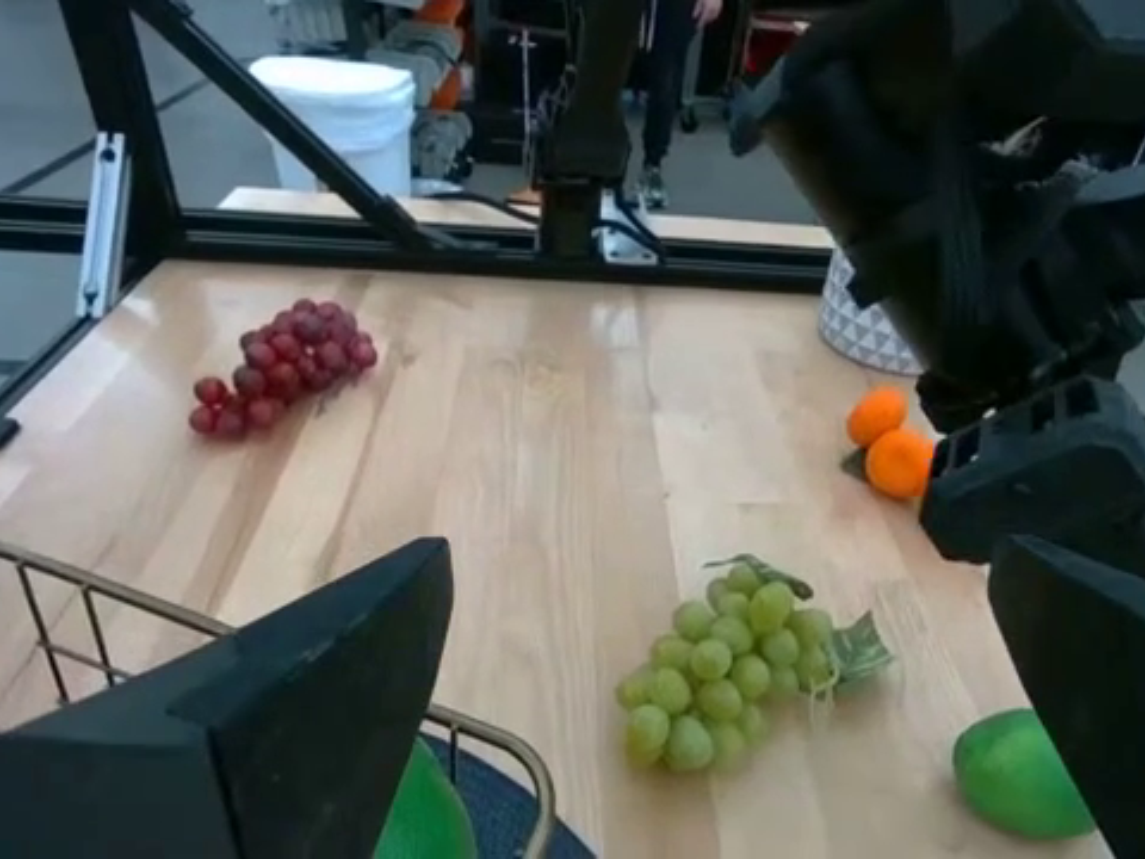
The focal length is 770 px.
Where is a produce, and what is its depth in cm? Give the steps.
Pixel: (304, 349)
Edges: (189, 420), (357, 320)
Size in the image = sqrt((357 - 189)**2 + (420 - 320)**2) = 196 px
Physical size ~ 12.9 cm
Depth = focal length * physical size / size in the image = 770 * 12.9 / 196 = 50.7 cm
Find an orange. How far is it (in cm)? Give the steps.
Pixel: (876, 416)
Edges: (853, 440), (902, 391)
Size in the image = sqrt((902 - 853)**2 + (440 - 391)**2) = 69 px
Physical size ~ 4.6 cm
Depth = focal length * physical size / size in the image = 770 * 4.6 / 69 = 51.3 cm
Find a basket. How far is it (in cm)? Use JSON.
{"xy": [475, 776], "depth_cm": 32.5}
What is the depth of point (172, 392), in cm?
52.2
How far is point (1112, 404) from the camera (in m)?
0.188
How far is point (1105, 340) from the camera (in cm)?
23.6
